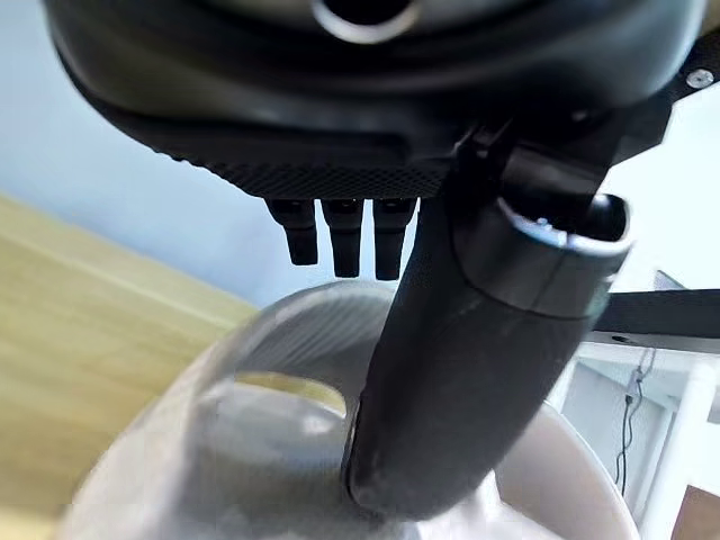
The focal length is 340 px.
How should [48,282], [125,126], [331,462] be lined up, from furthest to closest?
[48,282] → [331,462] → [125,126]

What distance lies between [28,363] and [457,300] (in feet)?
0.876

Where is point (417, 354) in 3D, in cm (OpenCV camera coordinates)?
(0.8, 1.3, 6.4)

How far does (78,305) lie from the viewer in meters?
0.221

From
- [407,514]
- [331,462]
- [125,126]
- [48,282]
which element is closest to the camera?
[125,126]

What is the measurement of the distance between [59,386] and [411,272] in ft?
0.819

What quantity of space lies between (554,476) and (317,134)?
17.1 centimetres

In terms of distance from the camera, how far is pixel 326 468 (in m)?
0.126

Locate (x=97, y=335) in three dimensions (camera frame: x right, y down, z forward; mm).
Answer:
(-181, 34, 222)

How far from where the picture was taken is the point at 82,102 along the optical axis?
254 mm

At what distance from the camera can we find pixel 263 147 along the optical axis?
61mm

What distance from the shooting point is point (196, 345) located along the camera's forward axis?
0.243 m

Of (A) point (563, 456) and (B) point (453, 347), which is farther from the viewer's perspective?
(A) point (563, 456)

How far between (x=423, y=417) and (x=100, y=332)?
244 mm

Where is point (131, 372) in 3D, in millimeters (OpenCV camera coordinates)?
(-162, 59, 225)

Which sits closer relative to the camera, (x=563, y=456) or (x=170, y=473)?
(x=170, y=473)

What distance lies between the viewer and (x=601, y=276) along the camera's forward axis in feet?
0.170

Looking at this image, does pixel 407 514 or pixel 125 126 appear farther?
pixel 407 514

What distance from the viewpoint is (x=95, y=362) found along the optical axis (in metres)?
0.217

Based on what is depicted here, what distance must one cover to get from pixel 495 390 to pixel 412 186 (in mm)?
44

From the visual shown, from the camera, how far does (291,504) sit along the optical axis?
0.400ft

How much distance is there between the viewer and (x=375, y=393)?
0.078m

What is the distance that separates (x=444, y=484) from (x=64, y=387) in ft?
0.789
